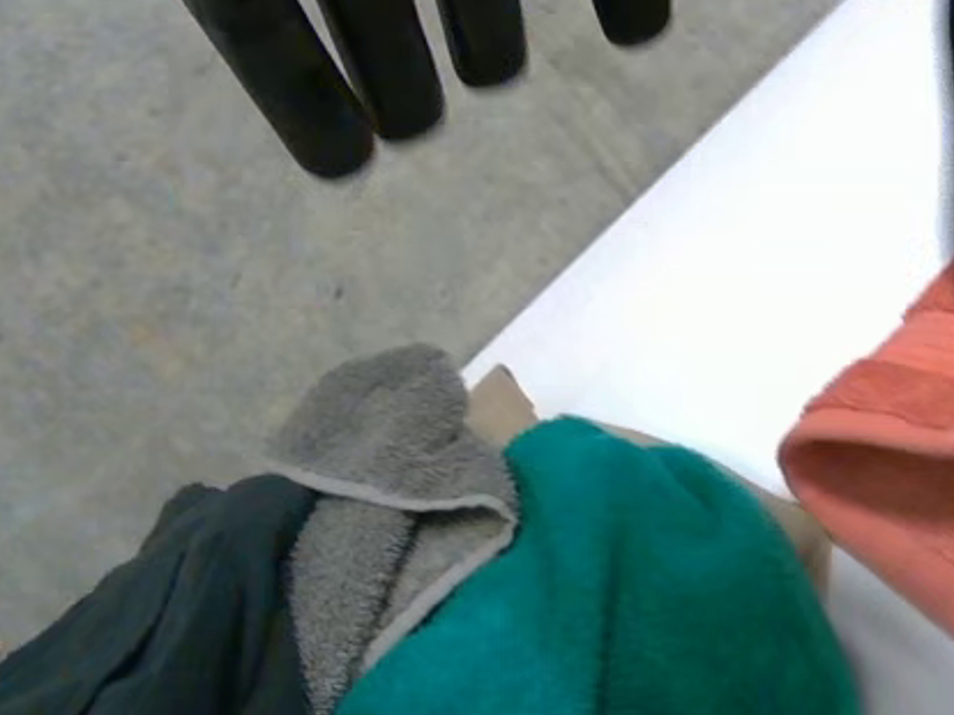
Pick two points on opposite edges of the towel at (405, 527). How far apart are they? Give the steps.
True size: about 8.3 cm
Edge pixels: (292, 550), (514, 506)
Size in pixels = sqrt((514 - 292)^2 + (550 - 506)^2) = 226 px
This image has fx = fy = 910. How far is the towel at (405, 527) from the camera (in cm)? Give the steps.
Distance = focal length * true size / size in pixels = 910 * 8.3 / 226 = 33.4 cm
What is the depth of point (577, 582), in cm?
28.7
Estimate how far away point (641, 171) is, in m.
0.71
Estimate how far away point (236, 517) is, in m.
0.33
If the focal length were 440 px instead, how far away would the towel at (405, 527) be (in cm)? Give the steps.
Distance = focal length * true size / size in pixels = 440 * 8.3 / 226 = 16.2 cm
